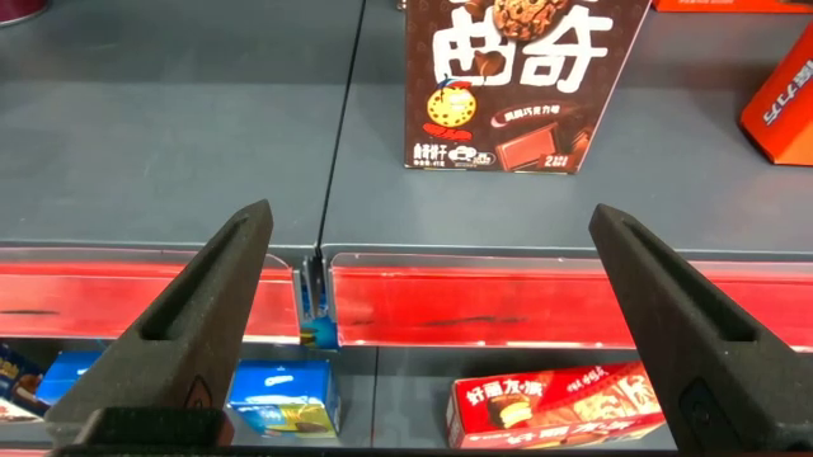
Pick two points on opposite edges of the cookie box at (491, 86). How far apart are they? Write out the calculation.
True span ~ 10.8 cm
Opposite edges: (404, 86), (614, 86)
Apparent span = 614 - 404 = 210 px
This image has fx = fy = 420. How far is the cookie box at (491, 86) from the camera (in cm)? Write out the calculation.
Depth = focal length * true span / apparent span = 420 * 10.8 / 210 = 21.6 cm
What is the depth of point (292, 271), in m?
0.210
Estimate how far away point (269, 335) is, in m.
0.234
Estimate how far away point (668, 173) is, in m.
0.248
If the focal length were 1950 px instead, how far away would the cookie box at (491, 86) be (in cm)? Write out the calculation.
Depth = focal length * true span / apparent span = 1950 * 10.8 / 210 = 100.3 cm
